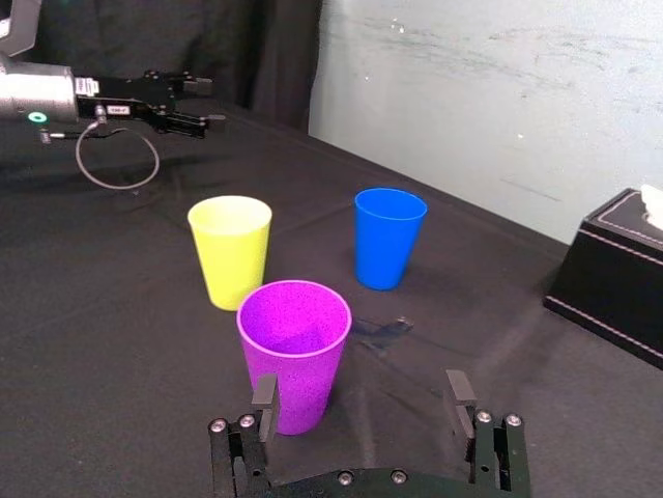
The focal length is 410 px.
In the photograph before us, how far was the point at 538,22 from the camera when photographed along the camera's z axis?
0.666 m

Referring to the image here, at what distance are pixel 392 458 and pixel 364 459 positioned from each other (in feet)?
0.057

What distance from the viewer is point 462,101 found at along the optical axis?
80.6 cm

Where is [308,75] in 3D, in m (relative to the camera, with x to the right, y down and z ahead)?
(-0.064, -0.420, 0.946)

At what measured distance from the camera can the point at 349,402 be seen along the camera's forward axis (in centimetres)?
28.1

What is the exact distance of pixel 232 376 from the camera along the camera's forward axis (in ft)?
0.955

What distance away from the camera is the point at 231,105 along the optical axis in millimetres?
896

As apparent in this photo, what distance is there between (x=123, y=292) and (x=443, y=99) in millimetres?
720

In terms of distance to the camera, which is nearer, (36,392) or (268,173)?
(36,392)

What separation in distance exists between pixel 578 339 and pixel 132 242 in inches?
17.26

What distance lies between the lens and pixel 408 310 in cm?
36.9

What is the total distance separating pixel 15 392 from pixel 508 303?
15.68 inches

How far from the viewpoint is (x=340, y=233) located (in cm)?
47.2

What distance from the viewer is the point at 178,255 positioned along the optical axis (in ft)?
1.337

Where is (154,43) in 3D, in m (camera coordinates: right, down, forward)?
(-0.369, -0.434, 0.826)

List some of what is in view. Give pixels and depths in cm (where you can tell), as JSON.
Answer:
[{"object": "yellow-green cup", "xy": [231, 253], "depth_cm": 30.5}, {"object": "purple cup", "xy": [292, 353]}, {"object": "black tissue box", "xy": [616, 274], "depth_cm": 33.3}, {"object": "blue cup", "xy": [388, 238], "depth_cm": 34.9}]

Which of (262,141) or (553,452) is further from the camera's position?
(262,141)

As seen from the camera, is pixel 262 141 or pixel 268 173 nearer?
pixel 268 173
